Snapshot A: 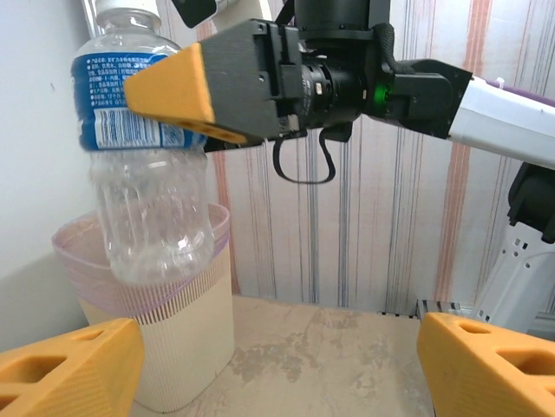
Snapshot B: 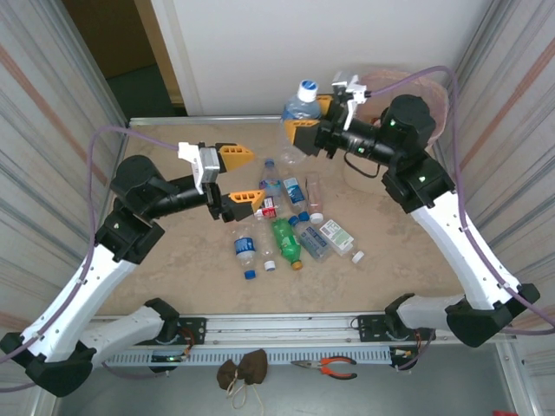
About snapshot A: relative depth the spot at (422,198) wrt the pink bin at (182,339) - 18.7 centimetres
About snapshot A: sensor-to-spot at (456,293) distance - 77.4 centimetres
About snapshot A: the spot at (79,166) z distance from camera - 81.5 centimetres
